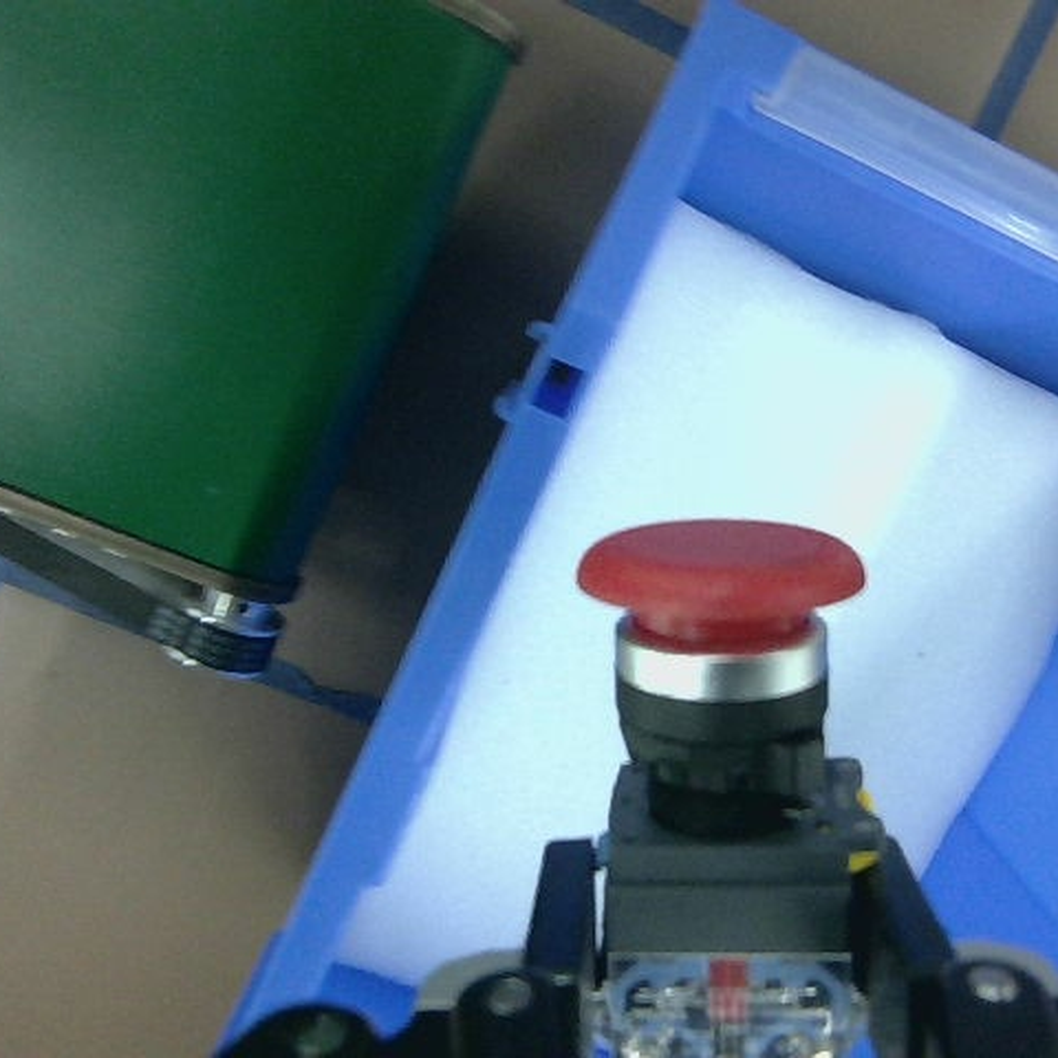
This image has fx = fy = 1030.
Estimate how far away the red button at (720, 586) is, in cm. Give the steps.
True span ≈ 4.4 cm
Edge pixels: (583, 586), (860, 586)
Apparent span = 860 − 583 = 277 px
Distance = focal length × true span / apparent span = 1030 × 4.4 / 277 = 16.4 cm
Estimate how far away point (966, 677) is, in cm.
33.2
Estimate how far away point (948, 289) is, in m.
0.295
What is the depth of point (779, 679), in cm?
14.9
